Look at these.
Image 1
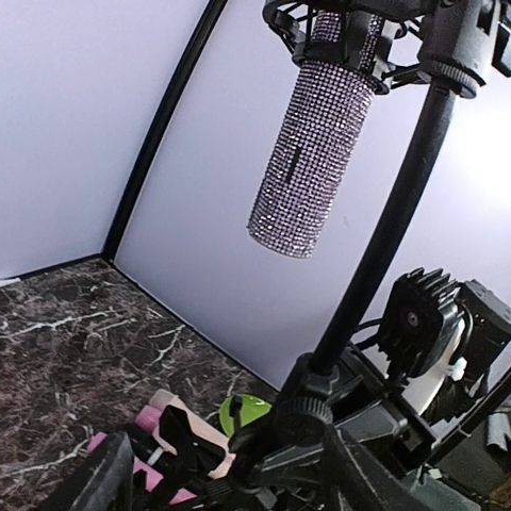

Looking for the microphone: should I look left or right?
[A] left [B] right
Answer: [B]
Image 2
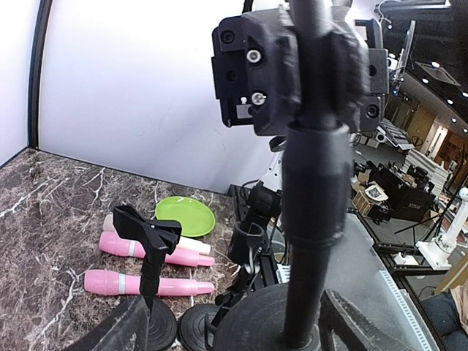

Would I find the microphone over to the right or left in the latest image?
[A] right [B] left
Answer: [B]
